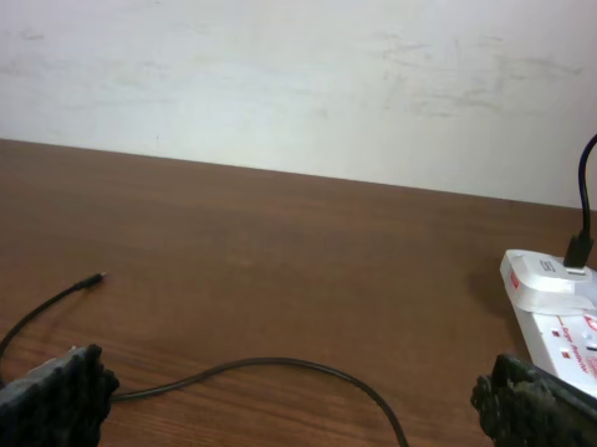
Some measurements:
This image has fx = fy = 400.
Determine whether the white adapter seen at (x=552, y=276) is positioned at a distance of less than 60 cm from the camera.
yep
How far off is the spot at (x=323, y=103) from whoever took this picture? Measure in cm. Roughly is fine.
58 cm
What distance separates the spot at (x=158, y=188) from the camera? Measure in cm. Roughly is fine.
57 cm
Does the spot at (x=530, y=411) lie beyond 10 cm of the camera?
nope
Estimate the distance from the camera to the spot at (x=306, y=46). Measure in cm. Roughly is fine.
54 cm
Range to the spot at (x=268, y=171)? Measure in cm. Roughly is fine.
64 cm
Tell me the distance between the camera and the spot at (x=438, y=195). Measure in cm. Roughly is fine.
59 cm
